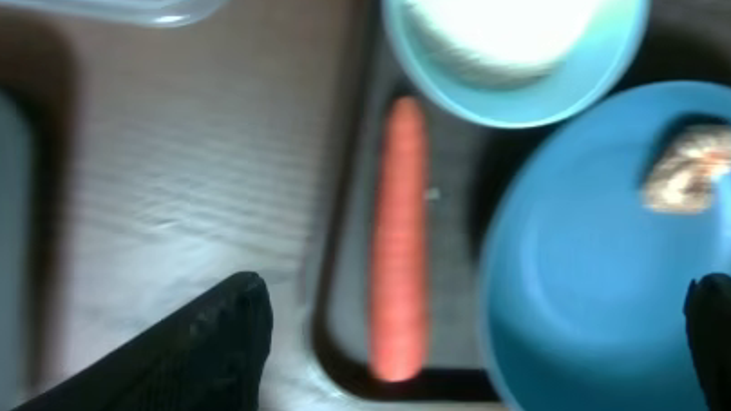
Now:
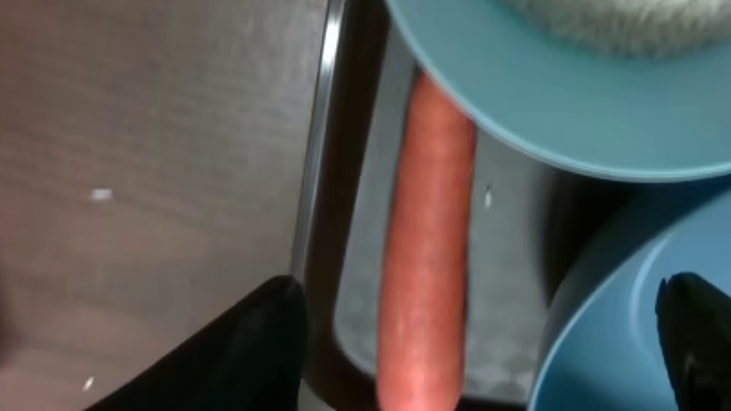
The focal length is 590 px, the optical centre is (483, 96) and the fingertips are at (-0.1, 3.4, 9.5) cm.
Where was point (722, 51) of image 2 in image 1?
[545, 80]
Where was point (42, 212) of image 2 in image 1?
[116, 247]
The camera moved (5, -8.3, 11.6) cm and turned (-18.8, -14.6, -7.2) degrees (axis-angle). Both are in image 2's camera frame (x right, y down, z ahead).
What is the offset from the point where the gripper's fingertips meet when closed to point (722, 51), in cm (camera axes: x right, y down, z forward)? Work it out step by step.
Same point in image 1: (545, 80)
Lens distortion: small
Corrected for the turn = (545, 80) rotated by (18.8, 14.6, 7.2) degrees = (731, -112)
Disparity in y = -112 - 51 = -163 px
Pixels from centre = -112 - 96 = -208 px
Depth = (focal length * move down - pixels from centre * move ahead) / disparity = (590 * (-8.3) - (-208) * 11.6) / (-163) = (-4897 - (-2412.8)) / (-163) = -2484.2 / (-163) = 15.2 cm
Right of the camera = (x - centre x) * depth / focal length = (722 - 483) * 15.2 / 590 = 6.2 cm
Down from the camera = (y - centre y) * depth / focal length = (51 - 96) * 15.2 / 590 = -1.2 cm
From the fingertips = (right, down, depth) - fingertips = (6.2, -1.2, 15.2) - (-0.1, 3.4, 9.5) = (6.3, -4.6, 5.7) cm
Between the fingers? no
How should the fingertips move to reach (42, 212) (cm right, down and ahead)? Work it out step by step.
Same point in image 1: (116, 247)
Lens distortion: small
Corrected for the turn = (116, 247) rotated by (18.8, 14.6, 7.2) degrees = (302, 12)
Disparity in x = 302 - 42 = 260 px
Pixels from centre = 302 - 483 = -181 px
Depth = (focal length * move right - pixels from centre * move ahead) / disparity = (590 * 5 - (-181) * 11.6) / 260 = (2950 - (-2099.6)) / 260 = 5049.6 / 260 = 19.4 cm
Right of the camera: about -14.7 cm
Down from the camera: about 3.9 cm
From the fingertips = (right, down, depth) - fingertips = (-14.7, 3.9, 19.4) - (-0.1, 3.4, 9.5) = (-14.6, 0.5, 9.9) cm
Between the fingers? no
